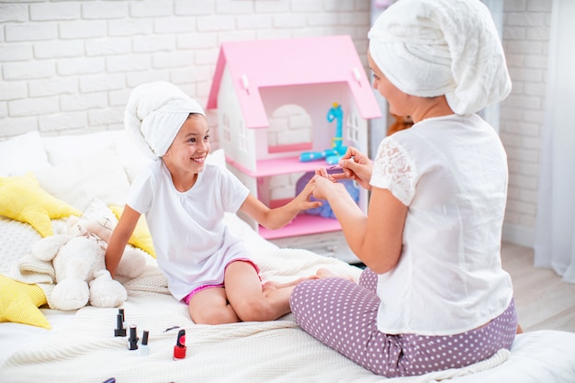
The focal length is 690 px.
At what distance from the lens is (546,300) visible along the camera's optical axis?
3.01 metres

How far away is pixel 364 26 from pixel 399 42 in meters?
2.40

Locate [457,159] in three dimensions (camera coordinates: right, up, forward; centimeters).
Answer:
(37, 7, 152)

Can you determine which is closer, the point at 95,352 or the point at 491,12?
the point at 95,352

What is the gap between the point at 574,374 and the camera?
1596mm

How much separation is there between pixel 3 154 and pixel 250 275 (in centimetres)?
122

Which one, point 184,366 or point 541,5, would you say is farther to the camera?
point 541,5

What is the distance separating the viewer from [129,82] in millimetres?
3309

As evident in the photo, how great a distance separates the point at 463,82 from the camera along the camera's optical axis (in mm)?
1487

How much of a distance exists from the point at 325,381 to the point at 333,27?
250 cm

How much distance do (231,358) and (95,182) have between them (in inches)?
46.7

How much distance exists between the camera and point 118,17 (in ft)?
10.6

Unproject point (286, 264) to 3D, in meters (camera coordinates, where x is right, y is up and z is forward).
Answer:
(0.00, -0.25, 2.38)

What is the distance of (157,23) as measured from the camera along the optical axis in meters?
3.31

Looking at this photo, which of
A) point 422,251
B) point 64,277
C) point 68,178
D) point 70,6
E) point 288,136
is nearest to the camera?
point 422,251

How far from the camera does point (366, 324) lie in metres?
1.70

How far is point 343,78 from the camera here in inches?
129

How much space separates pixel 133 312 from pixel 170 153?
1.64 ft

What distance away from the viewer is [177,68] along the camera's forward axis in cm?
340

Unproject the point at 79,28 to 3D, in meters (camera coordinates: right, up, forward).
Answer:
(-0.95, 0.74, 3.16)

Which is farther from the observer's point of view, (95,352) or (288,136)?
(288,136)

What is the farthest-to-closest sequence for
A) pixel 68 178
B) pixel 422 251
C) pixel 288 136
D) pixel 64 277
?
1. pixel 288 136
2. pixel 68 178
3. pixel 64 277
4. pixel 422 251

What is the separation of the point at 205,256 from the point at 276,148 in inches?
59.1
